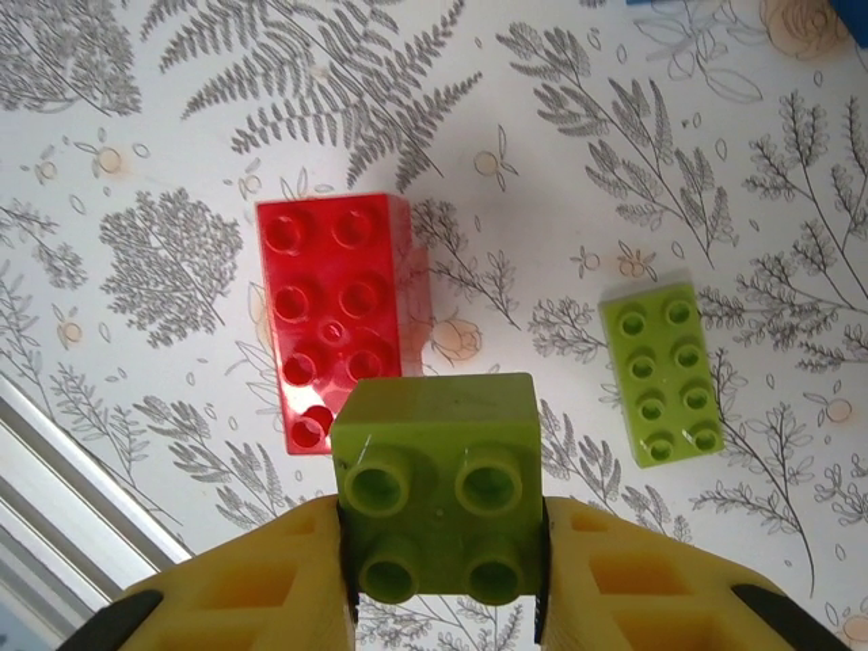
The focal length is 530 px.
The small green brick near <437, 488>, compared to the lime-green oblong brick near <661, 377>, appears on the left side in the image.
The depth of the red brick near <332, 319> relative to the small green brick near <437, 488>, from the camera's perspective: farther.
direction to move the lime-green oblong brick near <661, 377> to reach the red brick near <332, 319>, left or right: left
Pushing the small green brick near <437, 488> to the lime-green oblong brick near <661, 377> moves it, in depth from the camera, farther
